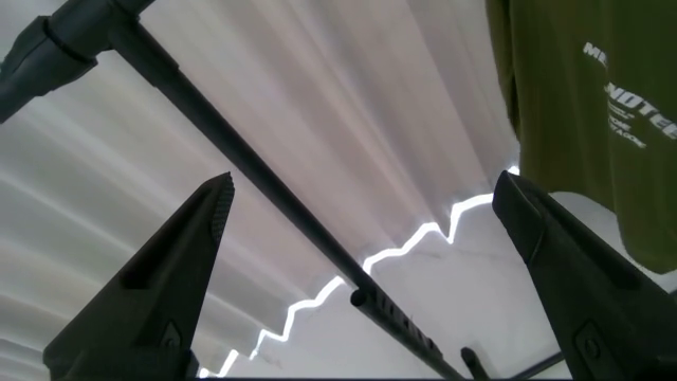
**Question:** Quick one: depth of the spot at pixel (380, 358) in centimetres? A rough figure will do. Reply in plain English.
**Answer:** I'd say 115 cm.

**Question:** Looking at this photo, is the spot at pixel (446, 206) or the spot at pixel (455, 16) farther from where the picture was taken? Reply in plain English.
**Answer:** The spot at pixel (446, 206).

**Question:** Please report the distance between the lens and the spot at pixel (201, 51). I need it in centimetres. A rough figure will do. Reply in plain English.
**Answer:** Its depth is about 79 cm.

